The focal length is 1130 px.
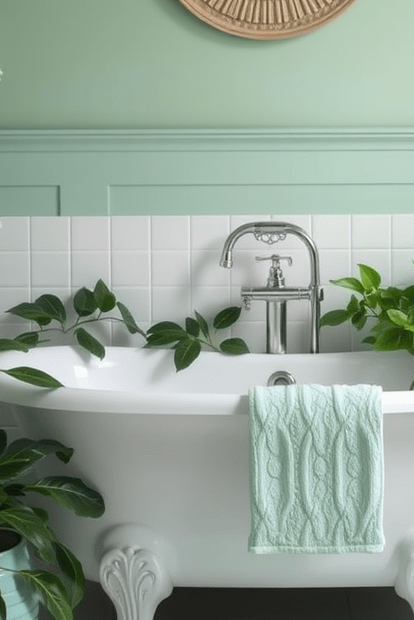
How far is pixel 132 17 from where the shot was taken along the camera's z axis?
10.3 ft

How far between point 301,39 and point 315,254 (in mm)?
612

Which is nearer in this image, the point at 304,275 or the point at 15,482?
the point at 15,482

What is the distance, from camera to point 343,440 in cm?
247

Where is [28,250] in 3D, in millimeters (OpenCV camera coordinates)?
(-501, -169, 3209)

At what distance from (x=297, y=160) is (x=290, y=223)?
0.60ft

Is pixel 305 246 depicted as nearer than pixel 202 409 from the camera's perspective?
No

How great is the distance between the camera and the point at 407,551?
8.60 feet

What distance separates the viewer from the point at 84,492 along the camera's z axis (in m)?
2.57

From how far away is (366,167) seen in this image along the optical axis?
10.3 feet

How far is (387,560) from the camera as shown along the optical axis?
2.64 meters

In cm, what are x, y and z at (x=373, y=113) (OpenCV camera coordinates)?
(47, -55, 314)

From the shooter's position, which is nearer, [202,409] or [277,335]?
[202,409]

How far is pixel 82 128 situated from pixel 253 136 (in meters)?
0.48

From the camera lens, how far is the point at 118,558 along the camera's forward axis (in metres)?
2.65

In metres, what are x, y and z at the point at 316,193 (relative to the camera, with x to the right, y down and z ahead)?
(0.31, -0.33, 3.15)

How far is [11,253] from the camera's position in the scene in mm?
3209

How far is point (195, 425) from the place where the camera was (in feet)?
8.24

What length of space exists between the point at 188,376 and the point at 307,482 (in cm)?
67

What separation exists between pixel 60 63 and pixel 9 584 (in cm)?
144

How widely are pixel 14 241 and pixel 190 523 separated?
3.33 feet
